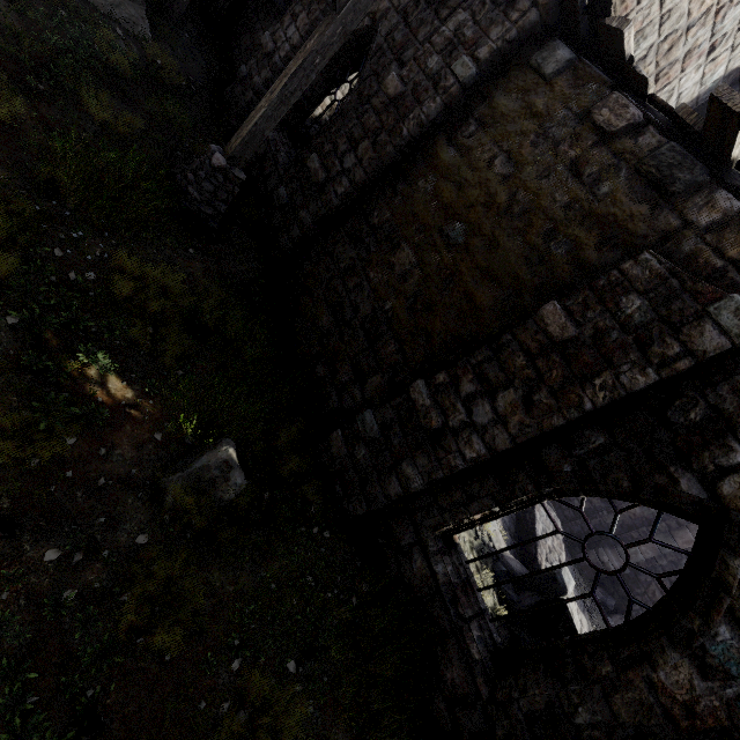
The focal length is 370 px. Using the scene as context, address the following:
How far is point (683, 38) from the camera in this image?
22.3 ft

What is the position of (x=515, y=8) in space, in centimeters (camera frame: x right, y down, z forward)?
(218, -544, 557)

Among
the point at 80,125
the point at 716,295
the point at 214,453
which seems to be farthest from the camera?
the point at 80,125

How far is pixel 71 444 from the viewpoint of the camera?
3.86 metres

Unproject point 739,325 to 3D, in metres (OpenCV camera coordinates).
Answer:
(3.57, -0.43, 3.57)

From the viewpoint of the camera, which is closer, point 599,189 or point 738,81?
point 599,189

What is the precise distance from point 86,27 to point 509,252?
8409 mm

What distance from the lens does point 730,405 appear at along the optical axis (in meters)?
3.76

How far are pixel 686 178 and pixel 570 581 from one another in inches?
334

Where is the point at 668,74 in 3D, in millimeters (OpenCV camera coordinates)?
(5951, -5882, 7367)

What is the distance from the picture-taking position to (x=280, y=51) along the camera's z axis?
29.0ft

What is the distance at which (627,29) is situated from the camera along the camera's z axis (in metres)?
4.49

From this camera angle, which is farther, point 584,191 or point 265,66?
point 265,66

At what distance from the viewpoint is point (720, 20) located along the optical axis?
264 inches

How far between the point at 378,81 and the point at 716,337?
7251 mm

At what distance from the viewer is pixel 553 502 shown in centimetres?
1708

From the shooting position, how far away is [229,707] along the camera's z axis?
340cm

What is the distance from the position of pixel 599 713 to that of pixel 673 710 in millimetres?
683

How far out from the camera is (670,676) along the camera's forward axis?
364 centimetres

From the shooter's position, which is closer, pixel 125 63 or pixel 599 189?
pixel 599 189

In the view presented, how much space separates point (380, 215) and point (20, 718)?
727 cm

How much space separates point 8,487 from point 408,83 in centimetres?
787

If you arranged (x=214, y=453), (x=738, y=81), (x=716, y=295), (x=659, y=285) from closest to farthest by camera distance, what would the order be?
(x=716, y=295)
(x=659, y=285)
(x=214, y=453)
(x=738, y=81)
